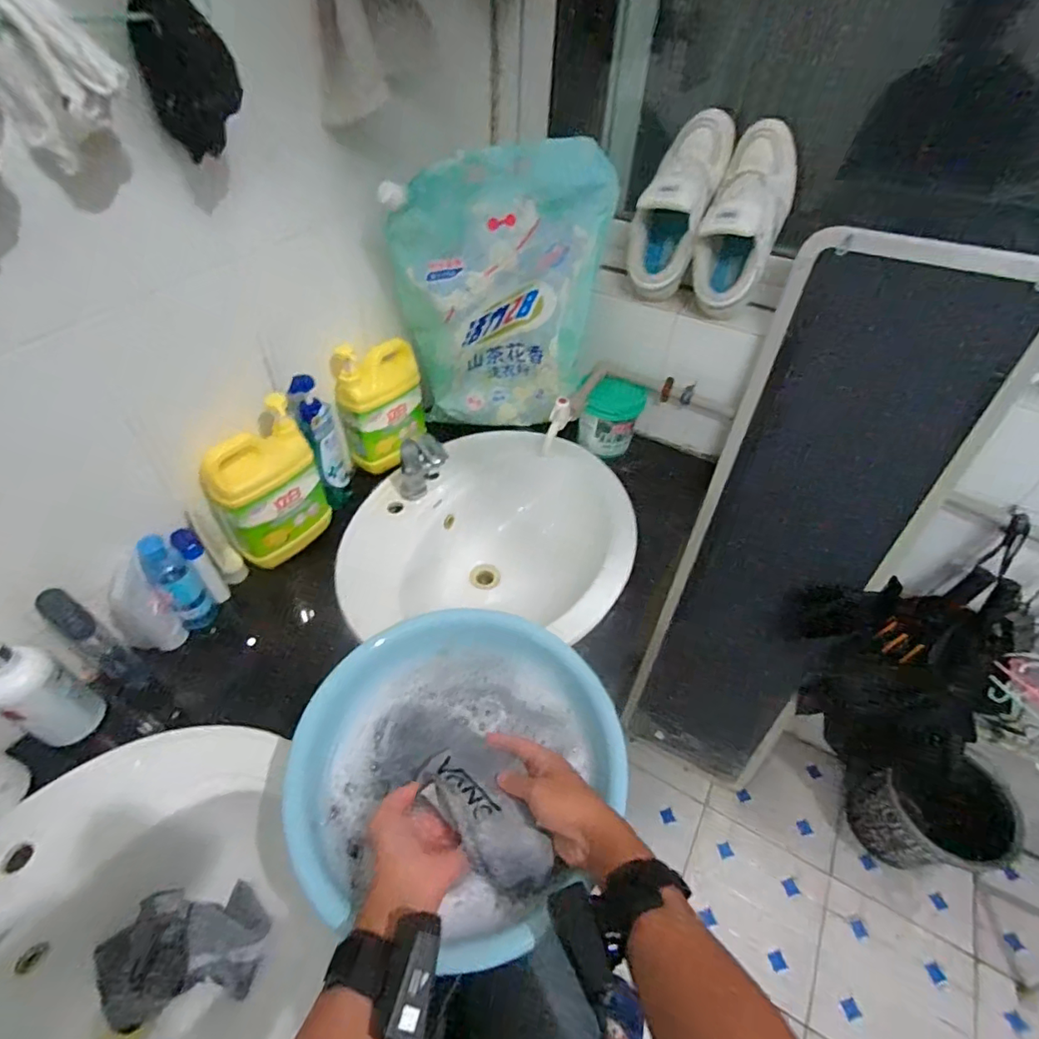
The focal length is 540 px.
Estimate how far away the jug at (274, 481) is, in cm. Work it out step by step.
Edge pixels: (234, 434), (296, 555)
Actual size: about 20.1 cm
Size in pixels = sqrt((296 - 234)^2 + (555 - 434)^2) = 136 px
Distance from the camera = focal length * actual size / size in pixels = 540 * 20.1 / 136 = 79.8 cm
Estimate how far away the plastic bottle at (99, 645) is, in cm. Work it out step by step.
Edge pixels: (40, 593), (143, 687)
Actual size: about 17.0 cm
Size in pixels = sqrt((143 - 40)^2 + (687 - 593)^2) = 139 px
Distance from the camera = focal length * actual size / size in pixels = 540 * 17.0 / 139 = 66.0 cm
